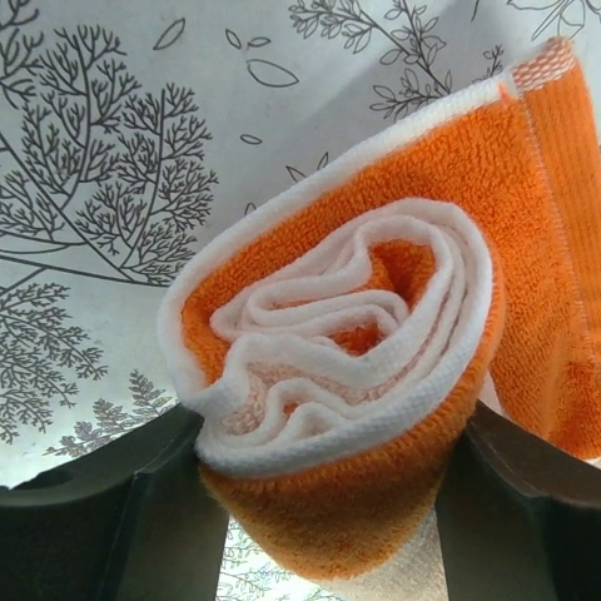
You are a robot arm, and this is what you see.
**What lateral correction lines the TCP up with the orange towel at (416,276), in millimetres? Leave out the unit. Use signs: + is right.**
18

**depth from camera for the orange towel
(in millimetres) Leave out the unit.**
117

